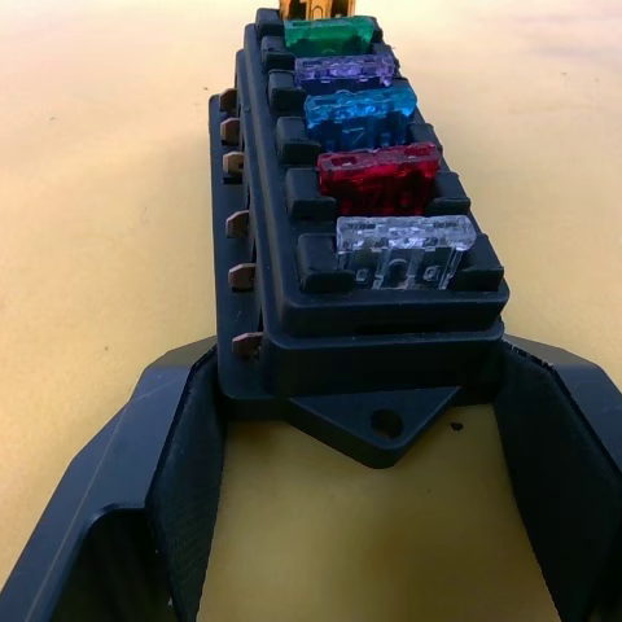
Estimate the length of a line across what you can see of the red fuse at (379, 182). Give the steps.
Physical size ≈ 2.0 cm
Edge pixels: (321, 189), (435, 177)
Size in pixels = √((435 − 321)² + (189 − 177)²) = 115 px
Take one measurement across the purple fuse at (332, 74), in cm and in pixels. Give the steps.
Physical size ≈ 2.2 cm
Edge pixels: (296, 76), (394, 72)
Size in pixels = √((394 − 296)² + (76 − 72)²) = 98 px
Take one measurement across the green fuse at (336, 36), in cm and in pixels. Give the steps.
Physical size ≈ 2.1 cm
Edge pixels: (286, 38), (372, 35)
Size in pixels = √((372 − 286)² + (38 − 35)²) = 86 px
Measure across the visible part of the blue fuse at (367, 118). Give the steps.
Physical size ≈ 2.2 cm
Edge pixels: (307, 125), (412, 114)
Size in pixels = √((412 − 307)² + (125 − 114)²) = 106 px
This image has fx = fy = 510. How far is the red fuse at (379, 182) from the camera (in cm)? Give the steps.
Distance = focal length × physical size ÷ size in pixels = 510 × 2.0 ÷ 115 = 8.9 cm
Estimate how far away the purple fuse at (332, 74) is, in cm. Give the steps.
Distance = focal length × physical size ÷ size in pixels = 510 × 2.2 ÷ 98 = 11.4 cm
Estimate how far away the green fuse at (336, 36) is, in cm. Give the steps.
Distance = focal length × physical size ÷ size in pixels = 510 × 2.1 ÷ 86 = 12.5 cm
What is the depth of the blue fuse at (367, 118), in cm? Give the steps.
Distance = focal length × physical size ÷ size in pixels = 510 × 2.2 ÷ 106 = 10.6 cm
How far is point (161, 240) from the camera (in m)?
0.13
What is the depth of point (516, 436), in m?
0.09
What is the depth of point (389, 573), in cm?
8.1
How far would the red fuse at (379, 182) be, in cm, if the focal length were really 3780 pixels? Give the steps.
Distance = focal length × physical size ÷ size in pixels = 3780 × 2.0 ÷ 115 = 65.7 cm
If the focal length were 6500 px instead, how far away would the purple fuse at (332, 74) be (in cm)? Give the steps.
Distance = focal length × physical size ÷ size in pixels = 6500 × 2.2 ÷ 98 = 145.9 cm
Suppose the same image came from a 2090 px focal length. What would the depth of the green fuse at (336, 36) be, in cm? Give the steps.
Distance = focal length × physical size ÷ size in pixels = 2090 × 2.1 ÷ 86 = 51.0 cm
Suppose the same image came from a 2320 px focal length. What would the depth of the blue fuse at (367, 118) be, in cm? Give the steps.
Distance = focal length × physical size ÷ size in pixels = 2320 × 2.2 ÷ 106 = 48.2 cm
